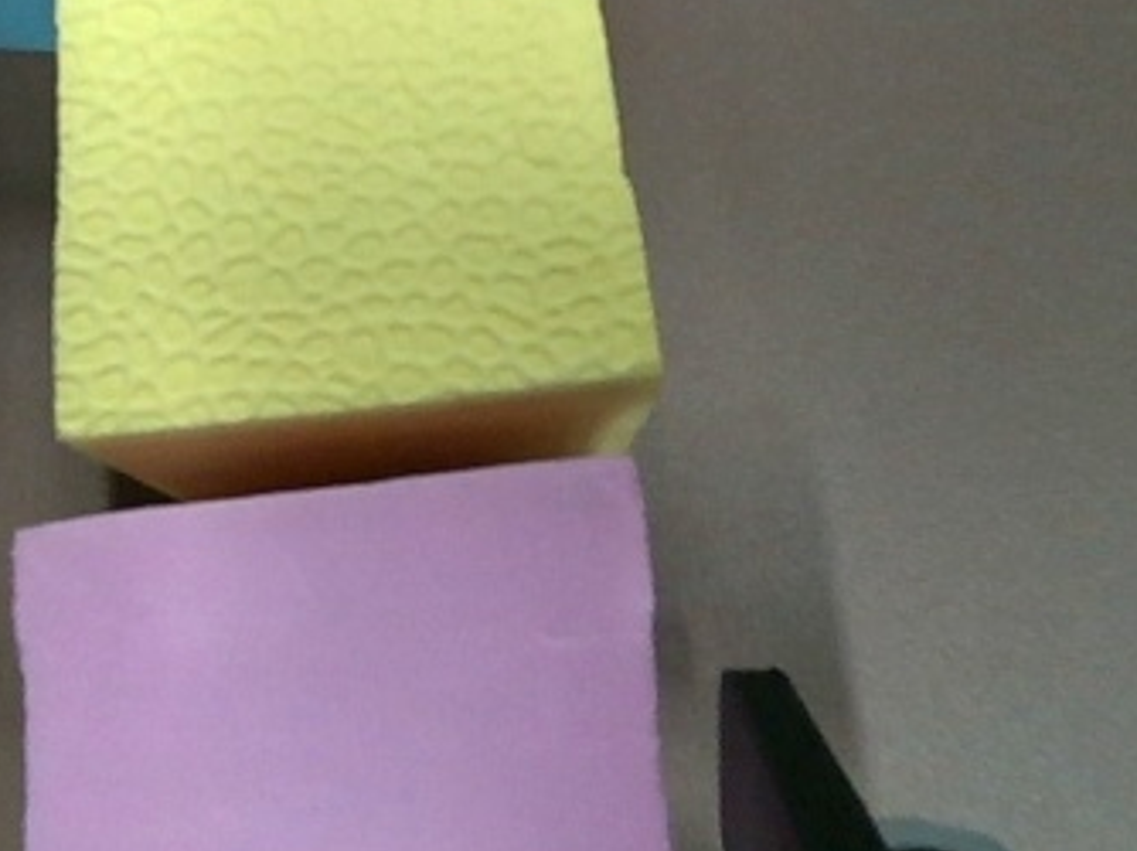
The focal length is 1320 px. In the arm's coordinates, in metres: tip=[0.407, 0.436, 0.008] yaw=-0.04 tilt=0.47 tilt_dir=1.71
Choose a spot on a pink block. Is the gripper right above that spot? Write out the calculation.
Pink block: pixel (338, 757)
Spot straight below the gripper: (336, 712)
Offset right in the image ≈ 0.007 m
Offset up in the image ≈ -0.004 m
Image right, in the arm's axes = (cos(yaw), sin(yaw)) = (cos(-0.04), sin(-0.04)) = (0.999, -0.040)
Image up, in the arm's axes = (-sin(yaw), cos(yaw)) = (0.040, 0.999)
Move = offset right * image right + offset up * image up = 0.007 * (0.999, -0.040) + (-0.004) * (0.040, 0.999) = (0.007, -0.004) m
New position = tip + move = (0.407, 0.436) + (0.007, -0.004) = (0.414, 0.432) m
Length of the move = sqrt(0.007^2 + (-0.004)^2) = 0.008 m
Lined up (within 0.02 m)? 0.008 < 0.02, so yes
